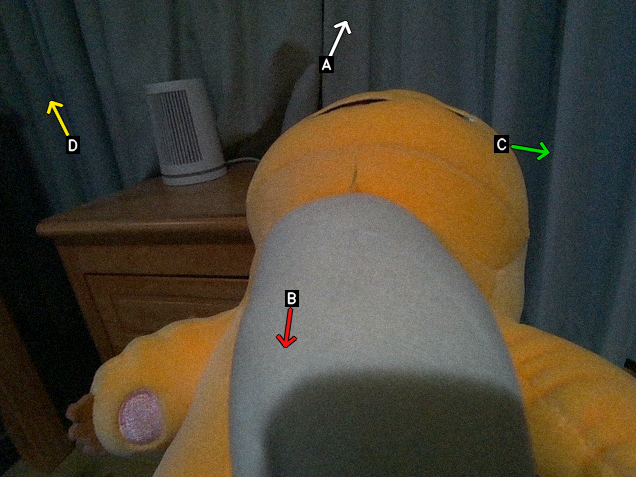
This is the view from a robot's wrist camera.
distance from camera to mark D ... 93.7 centimetres
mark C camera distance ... 67.0 centimetres
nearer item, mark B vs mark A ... mark B
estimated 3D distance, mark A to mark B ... 73.9 centimetres
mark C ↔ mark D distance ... 108.0 centimetres
